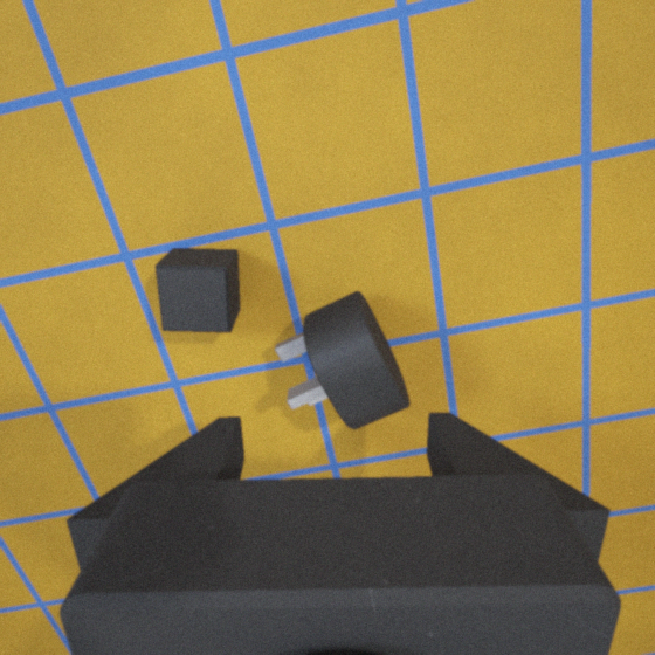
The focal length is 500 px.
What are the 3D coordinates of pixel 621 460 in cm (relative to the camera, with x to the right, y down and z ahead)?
(13.4, 6.1, 22.8)

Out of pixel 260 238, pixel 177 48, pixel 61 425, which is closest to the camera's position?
pixel 177 48

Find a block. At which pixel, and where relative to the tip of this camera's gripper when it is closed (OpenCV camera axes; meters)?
(199, 289), offset (-0.045, -0.048, 0.004)

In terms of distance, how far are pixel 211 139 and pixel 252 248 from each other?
40mm

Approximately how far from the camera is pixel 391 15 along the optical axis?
157 mm

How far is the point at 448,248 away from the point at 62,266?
14.6cm

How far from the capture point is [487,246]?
187 millimetres

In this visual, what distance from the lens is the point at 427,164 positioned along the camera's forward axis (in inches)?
6.90

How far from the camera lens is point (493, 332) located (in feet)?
0.662

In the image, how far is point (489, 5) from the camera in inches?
6.14

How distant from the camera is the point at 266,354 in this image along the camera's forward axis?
0.205 m

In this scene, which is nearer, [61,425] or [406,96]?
[406,96]

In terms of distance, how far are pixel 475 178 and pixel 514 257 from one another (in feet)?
0.112

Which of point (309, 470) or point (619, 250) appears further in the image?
point (309, 470)

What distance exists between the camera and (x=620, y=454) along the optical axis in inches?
8.94

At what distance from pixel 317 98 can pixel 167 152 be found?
0.179 ft

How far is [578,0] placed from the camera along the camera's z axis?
156 millimetres

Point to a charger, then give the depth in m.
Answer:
(347, 363), 0.160 m

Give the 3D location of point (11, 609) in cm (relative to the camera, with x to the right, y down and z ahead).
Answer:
(-16.8, 15.0, 26.6)
